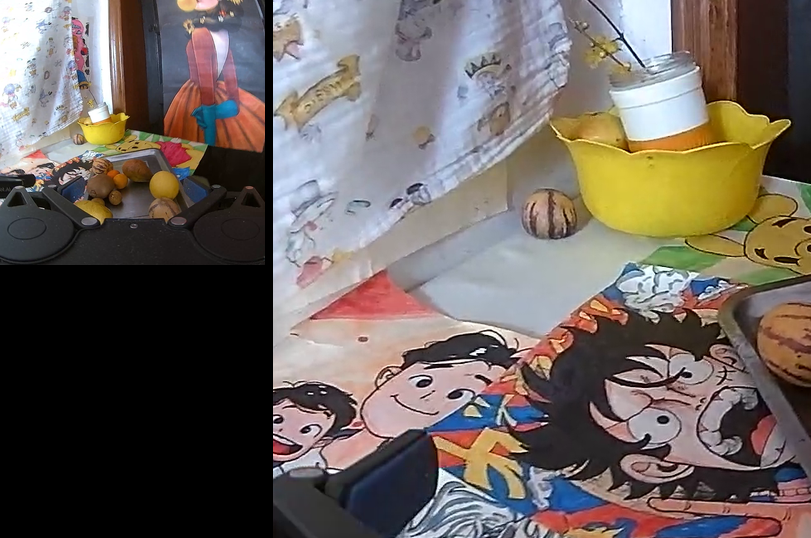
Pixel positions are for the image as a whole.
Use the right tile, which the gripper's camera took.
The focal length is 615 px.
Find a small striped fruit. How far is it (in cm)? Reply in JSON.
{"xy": [551, 213], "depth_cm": 56.2}
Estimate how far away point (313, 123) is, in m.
0.324
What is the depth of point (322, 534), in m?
0.072
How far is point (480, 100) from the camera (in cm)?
47.3
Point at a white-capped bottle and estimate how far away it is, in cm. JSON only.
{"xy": [660, 109], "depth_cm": 51.1}
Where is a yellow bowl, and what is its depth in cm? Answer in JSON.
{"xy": [667, 180], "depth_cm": 49.9}
